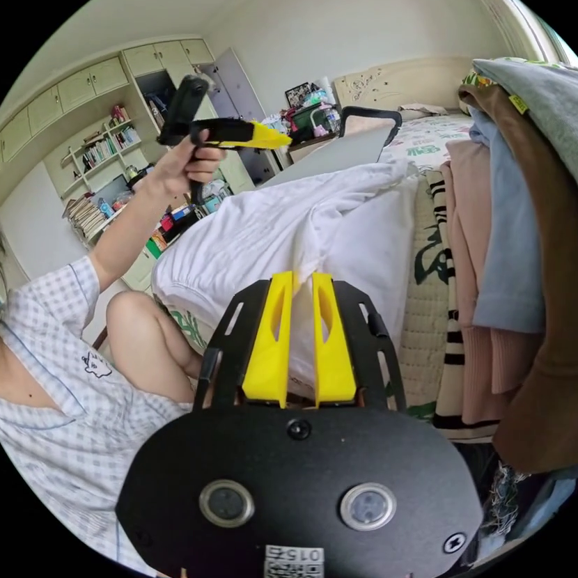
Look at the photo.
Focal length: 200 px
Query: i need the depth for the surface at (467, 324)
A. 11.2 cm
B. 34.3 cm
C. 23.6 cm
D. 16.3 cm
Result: A.
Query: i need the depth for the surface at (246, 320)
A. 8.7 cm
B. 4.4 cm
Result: A.
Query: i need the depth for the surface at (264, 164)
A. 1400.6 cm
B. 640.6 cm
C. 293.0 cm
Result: C.
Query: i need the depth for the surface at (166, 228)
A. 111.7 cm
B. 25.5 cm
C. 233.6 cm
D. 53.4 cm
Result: C.
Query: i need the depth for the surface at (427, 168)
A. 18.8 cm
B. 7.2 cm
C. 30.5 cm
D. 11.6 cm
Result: C.
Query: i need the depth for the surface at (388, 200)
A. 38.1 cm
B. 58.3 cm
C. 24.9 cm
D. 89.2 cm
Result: C.
